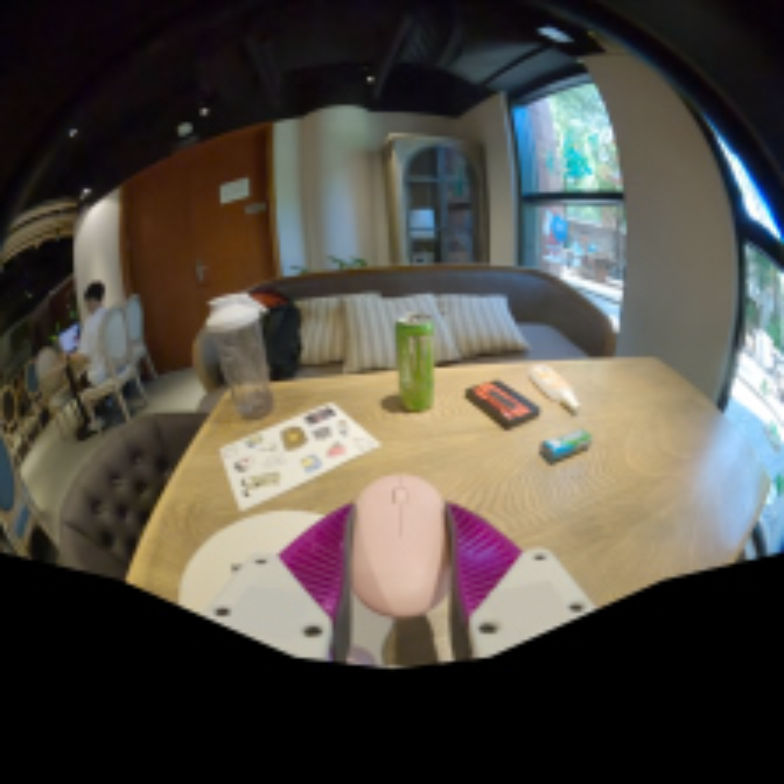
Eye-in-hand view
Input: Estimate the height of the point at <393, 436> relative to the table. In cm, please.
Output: ~0.0 cm
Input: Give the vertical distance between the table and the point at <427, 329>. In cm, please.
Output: ~13.9 cm
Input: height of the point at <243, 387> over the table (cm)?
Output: ~6.8 cm
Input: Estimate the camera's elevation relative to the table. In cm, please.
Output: ~27.7 cm
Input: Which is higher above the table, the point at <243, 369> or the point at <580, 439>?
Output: The point at <243, 369>
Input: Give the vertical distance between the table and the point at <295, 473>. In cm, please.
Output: ~0.0 cm
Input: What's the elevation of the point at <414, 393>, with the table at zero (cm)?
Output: ~3.5 cm
